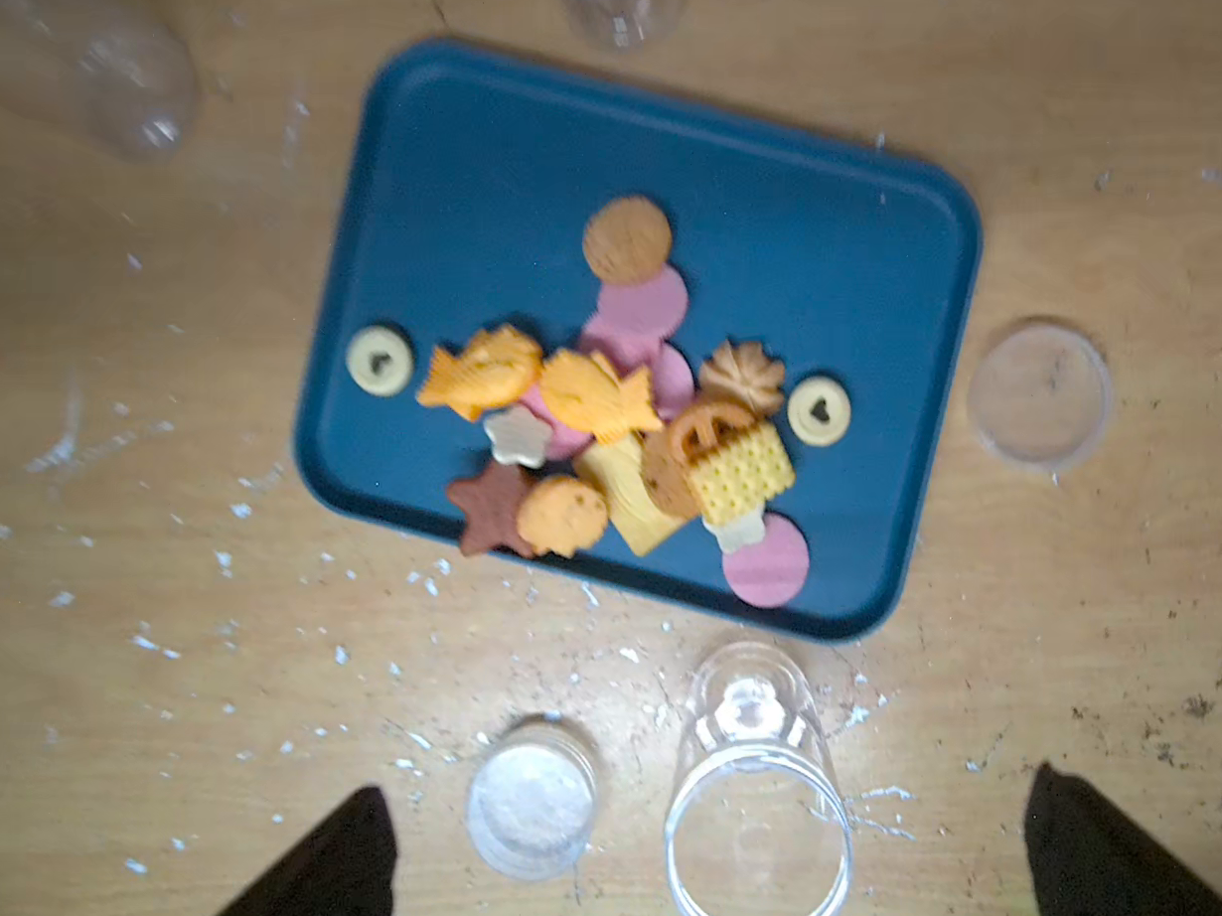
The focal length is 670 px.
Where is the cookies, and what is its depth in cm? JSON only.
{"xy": [616, 406], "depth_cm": 31.3}
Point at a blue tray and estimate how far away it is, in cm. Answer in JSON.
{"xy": [461, 159], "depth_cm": 33.6}
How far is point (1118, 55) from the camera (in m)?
0.326
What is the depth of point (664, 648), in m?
0.338
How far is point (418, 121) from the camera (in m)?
0.336
